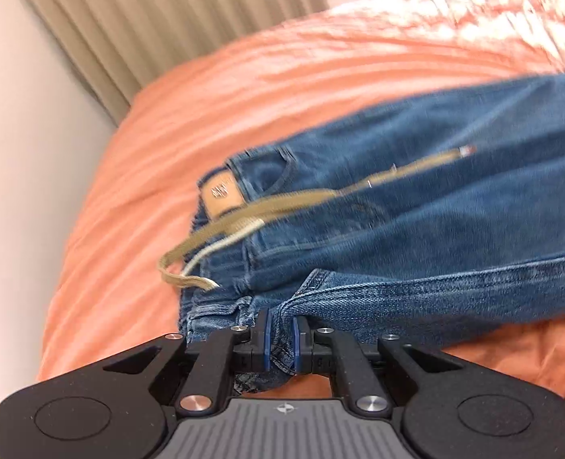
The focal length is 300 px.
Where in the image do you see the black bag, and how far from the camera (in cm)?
Not in frame
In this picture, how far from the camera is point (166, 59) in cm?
137.3 cm
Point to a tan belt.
(267, 213)
